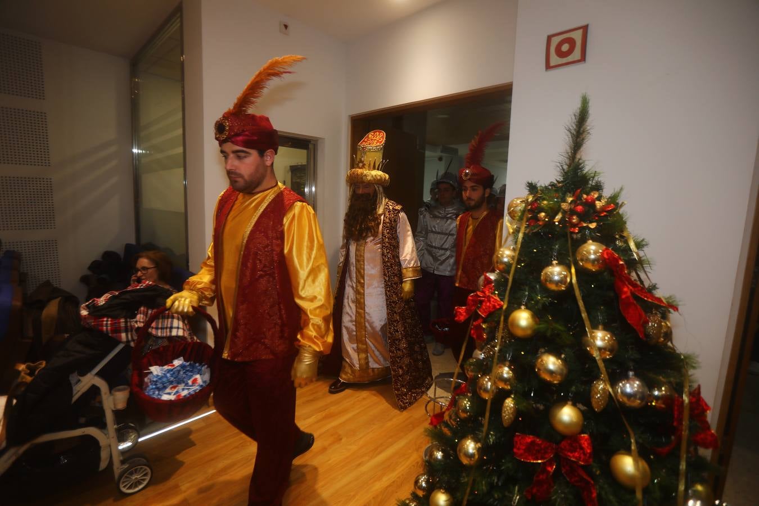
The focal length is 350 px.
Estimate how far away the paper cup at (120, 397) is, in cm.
176.9
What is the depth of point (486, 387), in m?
1.140
